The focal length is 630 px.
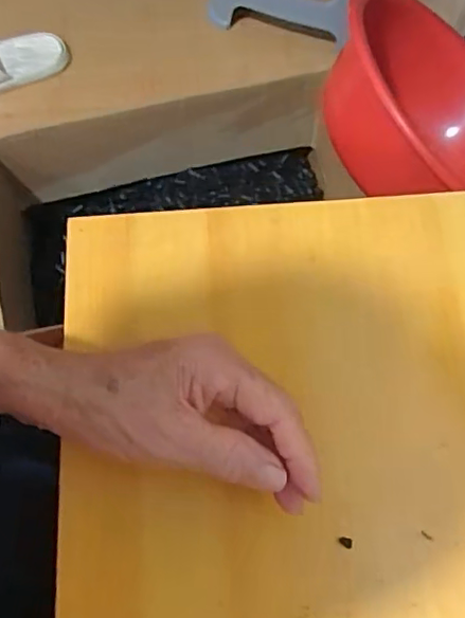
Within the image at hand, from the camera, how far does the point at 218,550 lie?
35.4cm

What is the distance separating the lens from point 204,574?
35.0 centimetres

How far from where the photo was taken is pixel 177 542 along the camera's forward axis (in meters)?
0.355

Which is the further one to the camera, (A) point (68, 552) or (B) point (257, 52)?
(B) point (257, 52)

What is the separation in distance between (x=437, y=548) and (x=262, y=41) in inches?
37.97

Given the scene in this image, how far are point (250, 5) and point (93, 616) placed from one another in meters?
1.002

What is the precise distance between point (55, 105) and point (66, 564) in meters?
0.894

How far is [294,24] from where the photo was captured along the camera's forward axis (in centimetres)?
107.0

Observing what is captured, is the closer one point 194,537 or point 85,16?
point 194,537

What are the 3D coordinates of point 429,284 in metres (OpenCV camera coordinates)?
(0.126, -0.016, 0.407)

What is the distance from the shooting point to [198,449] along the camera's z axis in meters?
0.290

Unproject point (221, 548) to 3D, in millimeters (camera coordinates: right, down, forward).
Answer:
(-6, 132, 354)

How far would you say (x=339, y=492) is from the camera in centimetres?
36.4

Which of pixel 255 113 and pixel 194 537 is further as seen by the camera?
pixel 255 113

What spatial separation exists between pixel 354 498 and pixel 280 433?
0.309 ft

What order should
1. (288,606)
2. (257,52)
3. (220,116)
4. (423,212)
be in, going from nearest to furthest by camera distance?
(288,606), (423,212), (220,116), (257,52)

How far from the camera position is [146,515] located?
358 millimetres

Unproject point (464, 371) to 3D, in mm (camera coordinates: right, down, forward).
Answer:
(143, 38, 395)

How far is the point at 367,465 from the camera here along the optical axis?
1.216 ft

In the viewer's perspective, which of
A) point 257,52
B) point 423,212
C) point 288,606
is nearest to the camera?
point 288,606

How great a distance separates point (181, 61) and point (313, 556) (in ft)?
3.216

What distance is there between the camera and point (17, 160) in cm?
80.9

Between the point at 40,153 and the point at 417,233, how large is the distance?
1.864ft
